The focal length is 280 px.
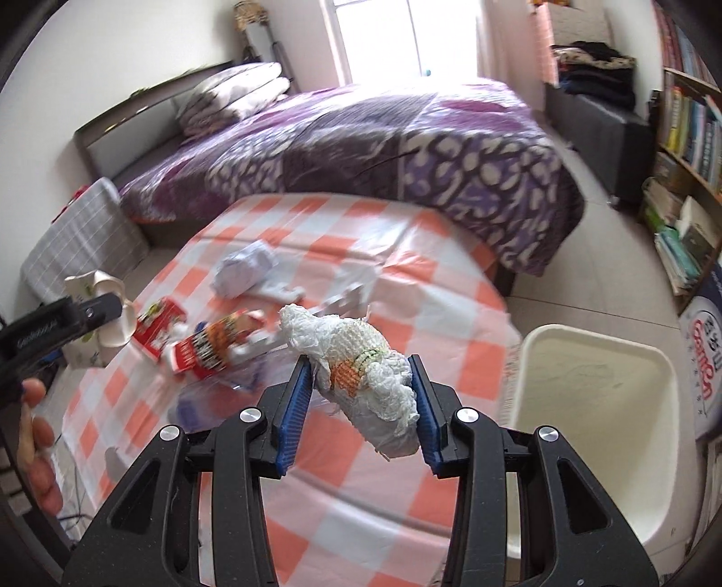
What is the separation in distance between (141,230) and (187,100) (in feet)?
2.96

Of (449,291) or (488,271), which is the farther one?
(488,271)

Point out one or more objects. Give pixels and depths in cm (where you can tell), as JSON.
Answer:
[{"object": "cream bin", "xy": [596, 407]}, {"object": "crumpled white wad", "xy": [357, 375], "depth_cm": 9.8}]

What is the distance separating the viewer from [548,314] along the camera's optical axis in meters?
0.54

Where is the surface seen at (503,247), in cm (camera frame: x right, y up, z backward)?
(23.7, 7.9, -41.5)

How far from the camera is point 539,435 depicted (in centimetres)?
6.2

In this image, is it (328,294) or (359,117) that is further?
(359,117)

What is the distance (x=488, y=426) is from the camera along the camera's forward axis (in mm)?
69

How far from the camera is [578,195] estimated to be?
36.7 centimetres

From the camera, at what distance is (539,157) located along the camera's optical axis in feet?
1.14

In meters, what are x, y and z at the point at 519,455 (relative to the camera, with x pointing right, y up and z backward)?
(0.046, -0.046, -0.061)

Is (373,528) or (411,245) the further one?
(411,245)

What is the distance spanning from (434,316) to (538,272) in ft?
1.08

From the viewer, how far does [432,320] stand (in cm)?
27.4

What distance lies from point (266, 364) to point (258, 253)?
151 millimetres

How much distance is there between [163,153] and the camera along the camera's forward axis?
1354 millimetres

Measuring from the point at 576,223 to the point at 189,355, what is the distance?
0.62 metres

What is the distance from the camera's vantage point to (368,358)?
102 mm
